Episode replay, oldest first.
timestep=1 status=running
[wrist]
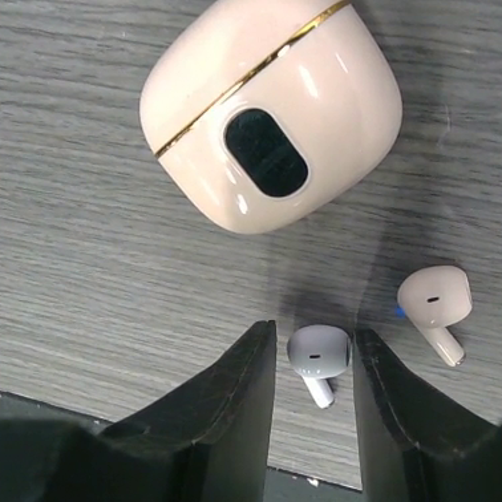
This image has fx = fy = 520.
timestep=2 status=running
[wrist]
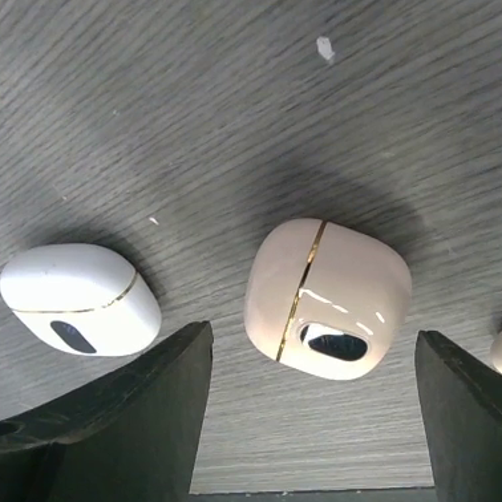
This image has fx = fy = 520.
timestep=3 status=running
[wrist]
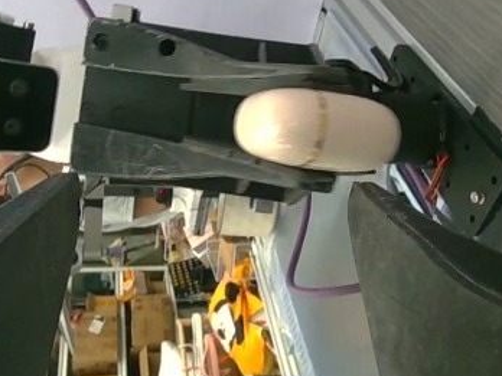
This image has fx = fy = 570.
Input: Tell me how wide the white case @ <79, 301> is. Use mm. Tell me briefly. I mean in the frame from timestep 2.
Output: About 51 mm, judging by the image.
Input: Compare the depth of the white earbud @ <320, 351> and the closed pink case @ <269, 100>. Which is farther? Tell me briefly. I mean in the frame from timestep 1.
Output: It would be the white earbud.
